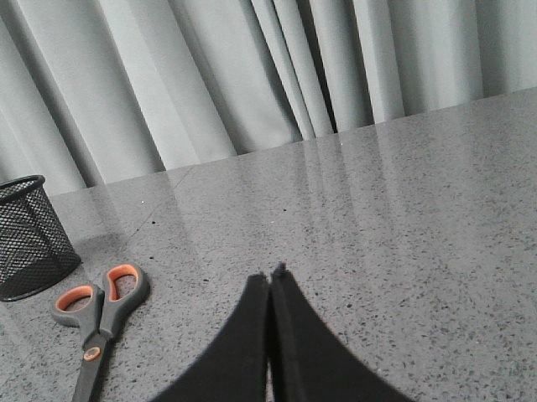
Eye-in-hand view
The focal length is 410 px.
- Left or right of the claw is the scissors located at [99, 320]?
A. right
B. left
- B
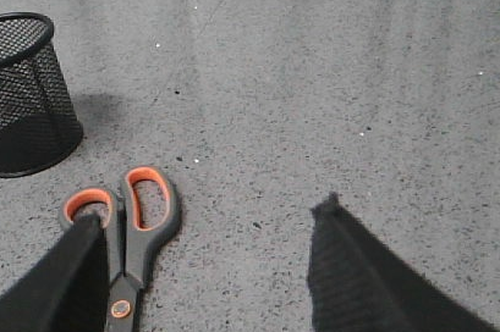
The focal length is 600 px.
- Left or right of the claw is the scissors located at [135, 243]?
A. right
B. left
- B
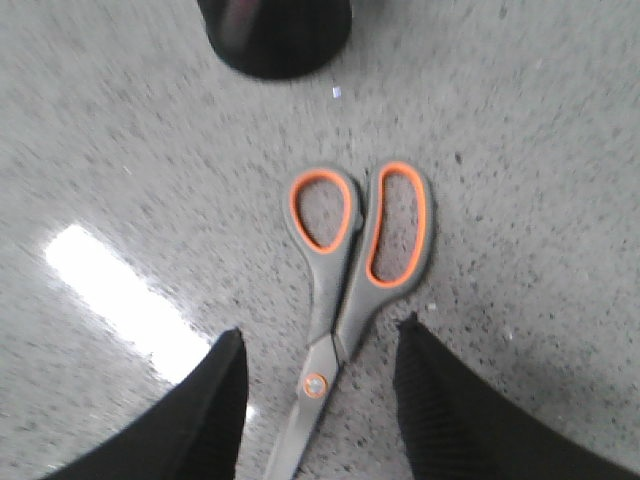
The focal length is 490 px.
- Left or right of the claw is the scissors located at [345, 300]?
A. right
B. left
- A
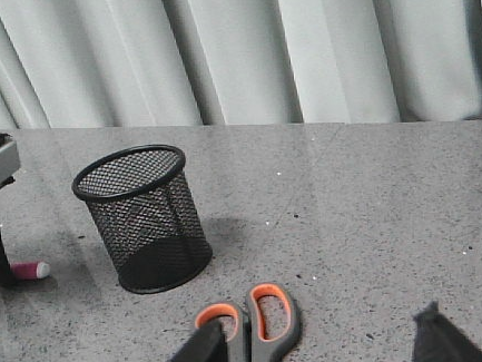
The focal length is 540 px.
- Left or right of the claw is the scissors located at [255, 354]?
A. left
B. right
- A
